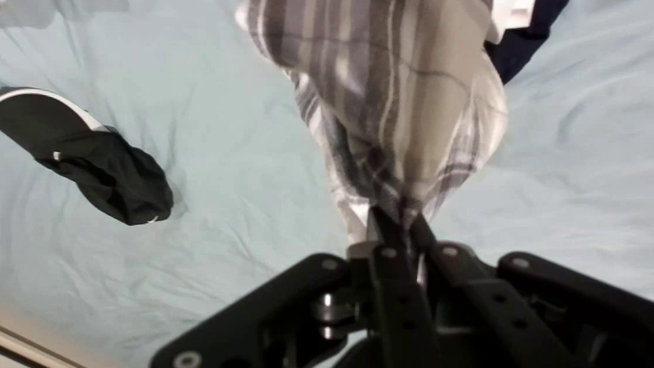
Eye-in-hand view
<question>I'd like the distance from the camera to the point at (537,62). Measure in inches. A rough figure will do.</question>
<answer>18</answer>
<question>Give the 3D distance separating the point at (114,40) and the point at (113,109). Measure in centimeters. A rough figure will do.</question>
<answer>11</answer>
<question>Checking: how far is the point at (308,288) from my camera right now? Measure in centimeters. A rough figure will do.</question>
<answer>11</answer>
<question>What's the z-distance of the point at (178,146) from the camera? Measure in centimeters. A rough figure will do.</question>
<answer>62</answer>
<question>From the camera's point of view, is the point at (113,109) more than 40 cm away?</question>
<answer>Yes</answer>
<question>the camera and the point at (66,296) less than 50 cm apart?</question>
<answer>No</answer>
